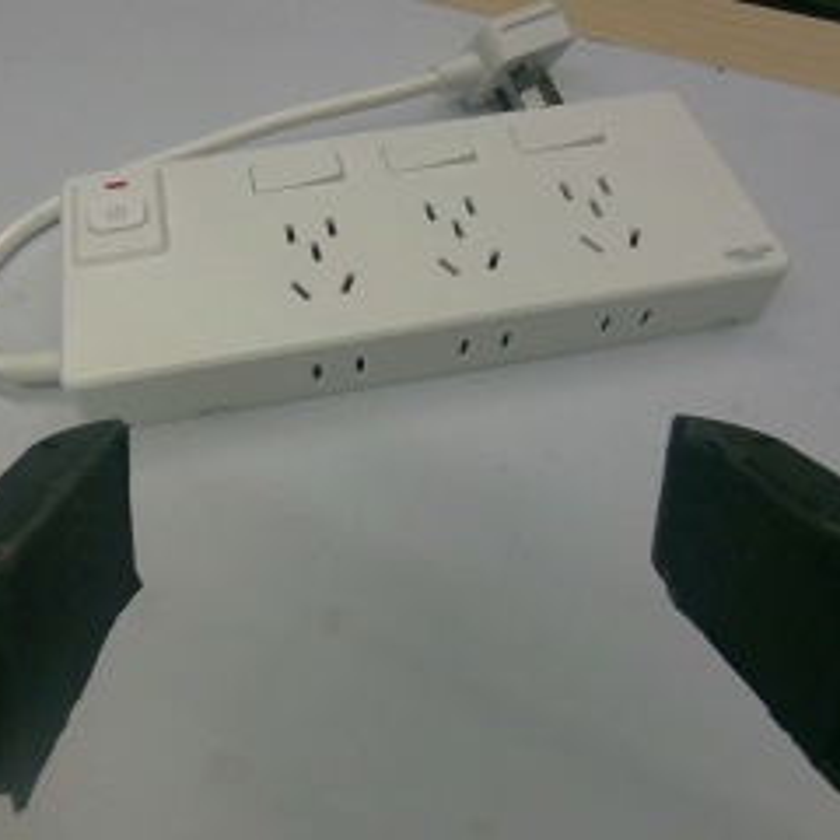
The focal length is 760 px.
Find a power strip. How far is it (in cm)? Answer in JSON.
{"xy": [306, 271], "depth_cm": 22.6}
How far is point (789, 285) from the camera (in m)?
0.25
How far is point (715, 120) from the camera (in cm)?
29.1
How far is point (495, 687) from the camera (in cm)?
18.5
